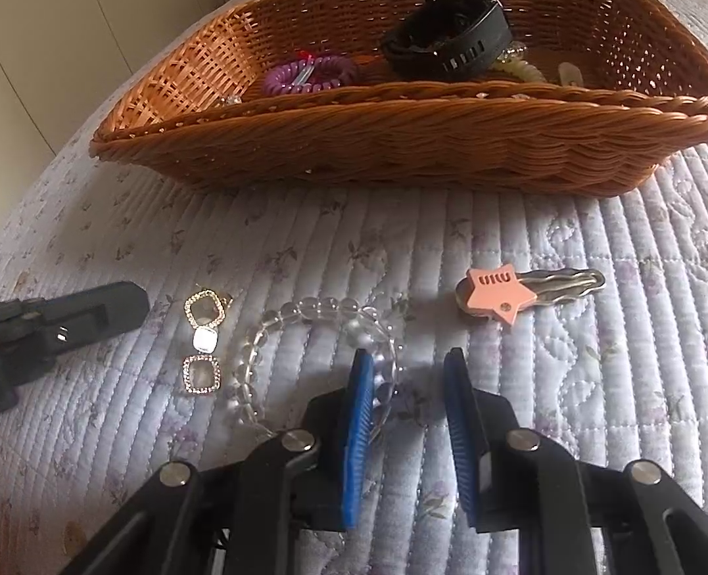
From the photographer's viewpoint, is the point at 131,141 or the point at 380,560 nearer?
the point at 380,560

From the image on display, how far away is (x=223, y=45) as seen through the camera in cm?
24.0

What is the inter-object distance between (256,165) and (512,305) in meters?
0.122

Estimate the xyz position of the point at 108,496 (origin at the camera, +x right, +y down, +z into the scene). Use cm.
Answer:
(-10.2, 8.4, 12.6)

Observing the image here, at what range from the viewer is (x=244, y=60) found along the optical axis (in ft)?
0.846

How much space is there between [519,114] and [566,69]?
0.106m

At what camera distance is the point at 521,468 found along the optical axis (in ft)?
0.229

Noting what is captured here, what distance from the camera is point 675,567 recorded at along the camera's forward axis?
0.036 metres

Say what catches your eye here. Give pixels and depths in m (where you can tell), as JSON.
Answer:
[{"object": "clear bead bracelet", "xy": [314, 347]}, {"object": "black watch", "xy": [452, 31]}, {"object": "pink star hair clip", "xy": [501, 294], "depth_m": 0.120}, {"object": "purple coil hair tie", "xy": [307, 77]}, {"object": "gold square-link earring", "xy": [204, 340], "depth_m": 0.156}, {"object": "wicker basket", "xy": [413, 137]}]

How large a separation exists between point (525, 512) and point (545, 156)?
11.4 centimetres

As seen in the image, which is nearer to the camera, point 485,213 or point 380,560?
point 380,560

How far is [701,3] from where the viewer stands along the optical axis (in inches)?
10.88

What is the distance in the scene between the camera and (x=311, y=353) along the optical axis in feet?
0.462

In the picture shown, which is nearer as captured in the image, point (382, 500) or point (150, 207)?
point (382, 500)

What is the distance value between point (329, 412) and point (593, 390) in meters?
0.080

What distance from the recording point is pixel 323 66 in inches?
8.10

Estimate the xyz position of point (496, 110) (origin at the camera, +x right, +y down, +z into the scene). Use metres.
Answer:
(0.037, -0.047, 0.096)

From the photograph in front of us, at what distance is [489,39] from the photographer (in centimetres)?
14.9
